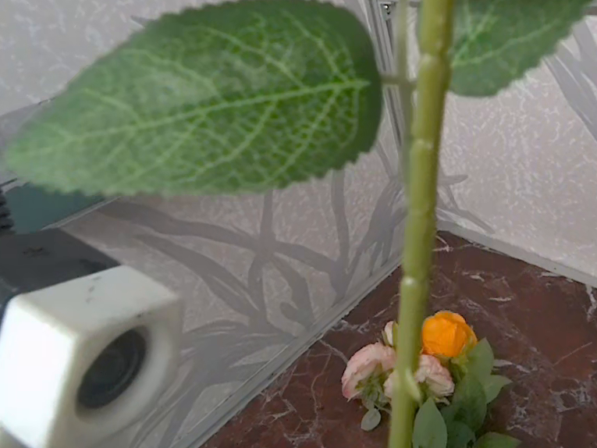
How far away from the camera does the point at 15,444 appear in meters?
0.14

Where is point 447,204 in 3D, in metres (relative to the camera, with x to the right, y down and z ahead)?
(0.270, -0.032, 0.909)

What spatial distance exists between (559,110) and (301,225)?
0.41 m

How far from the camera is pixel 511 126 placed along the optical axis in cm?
70.5

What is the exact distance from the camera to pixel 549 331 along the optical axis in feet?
2.12

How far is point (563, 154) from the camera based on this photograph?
25.66 inches

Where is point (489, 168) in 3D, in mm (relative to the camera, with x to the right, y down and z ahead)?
(301, -81, 778)

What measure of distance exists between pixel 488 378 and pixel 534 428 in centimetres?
7.0

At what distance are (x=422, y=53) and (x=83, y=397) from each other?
105 millimetres

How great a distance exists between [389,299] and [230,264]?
0.23 m

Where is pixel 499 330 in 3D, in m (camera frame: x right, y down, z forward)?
(0.271, 0.134, 0.677)

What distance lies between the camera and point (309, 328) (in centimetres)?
89.0

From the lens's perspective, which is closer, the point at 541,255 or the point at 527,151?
the point at 527,151

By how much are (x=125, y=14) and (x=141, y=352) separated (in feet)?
1.82

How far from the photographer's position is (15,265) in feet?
0.45

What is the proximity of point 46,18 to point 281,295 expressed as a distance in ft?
1.48

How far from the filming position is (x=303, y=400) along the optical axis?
0.71 meters

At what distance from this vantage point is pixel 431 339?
25.60 inches

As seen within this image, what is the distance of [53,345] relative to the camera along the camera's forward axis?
0.405 ft
